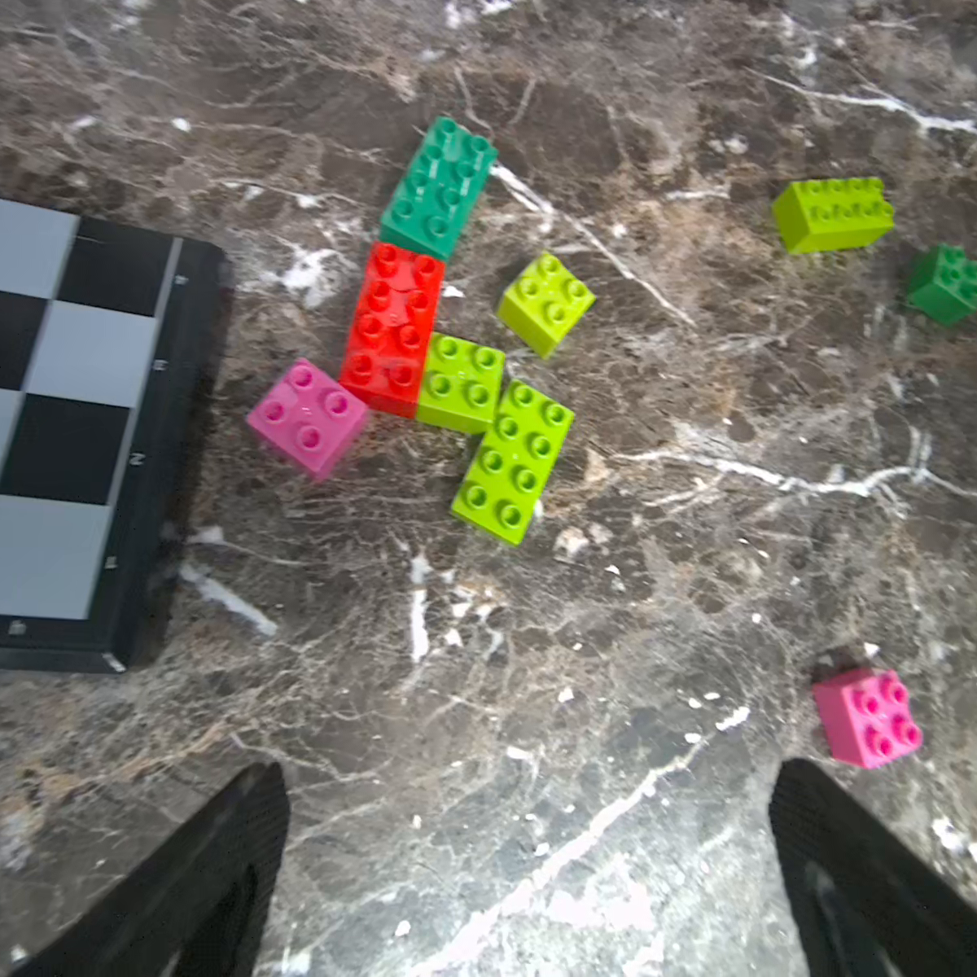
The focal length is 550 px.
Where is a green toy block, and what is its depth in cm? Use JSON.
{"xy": [519, 449], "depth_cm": 23.8}
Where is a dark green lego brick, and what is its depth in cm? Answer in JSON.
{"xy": [948, 279], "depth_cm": 32.3}
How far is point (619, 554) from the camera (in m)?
0.248
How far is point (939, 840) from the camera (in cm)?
25.6
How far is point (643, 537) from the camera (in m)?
0.254
